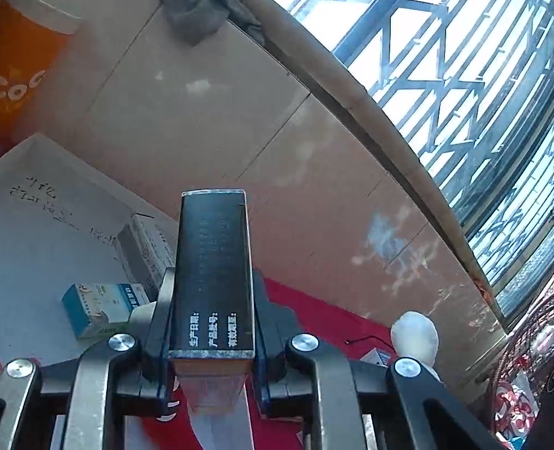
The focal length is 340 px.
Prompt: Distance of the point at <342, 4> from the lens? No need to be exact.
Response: 0.49 metres

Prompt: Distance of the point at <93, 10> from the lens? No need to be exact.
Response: 0.24 metres

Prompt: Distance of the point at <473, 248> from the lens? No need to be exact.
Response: 1.32 metres

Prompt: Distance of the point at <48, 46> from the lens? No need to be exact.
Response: 0.20 metres

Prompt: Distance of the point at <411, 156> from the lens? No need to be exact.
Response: 0.57 metres

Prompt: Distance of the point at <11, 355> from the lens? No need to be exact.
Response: 0.16 metres

